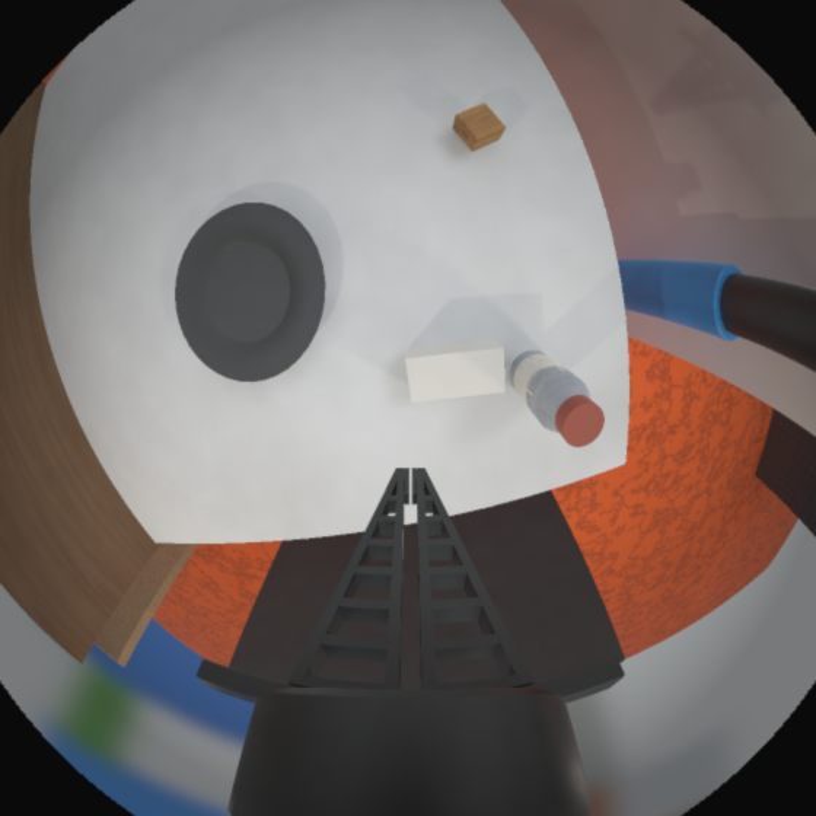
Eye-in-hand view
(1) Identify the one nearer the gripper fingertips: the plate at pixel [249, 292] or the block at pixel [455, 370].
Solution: block
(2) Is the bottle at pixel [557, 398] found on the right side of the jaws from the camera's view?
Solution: yes
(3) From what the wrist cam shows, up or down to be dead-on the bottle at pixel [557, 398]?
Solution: up
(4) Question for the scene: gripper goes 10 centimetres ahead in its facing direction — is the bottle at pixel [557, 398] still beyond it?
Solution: no
